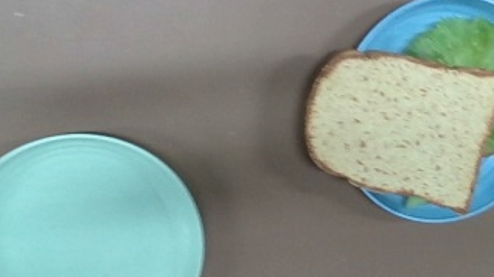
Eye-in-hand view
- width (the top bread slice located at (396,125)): 0.141 meters.
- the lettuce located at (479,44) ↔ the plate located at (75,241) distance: 0.376 meters.
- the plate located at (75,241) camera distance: 0.498 meters.
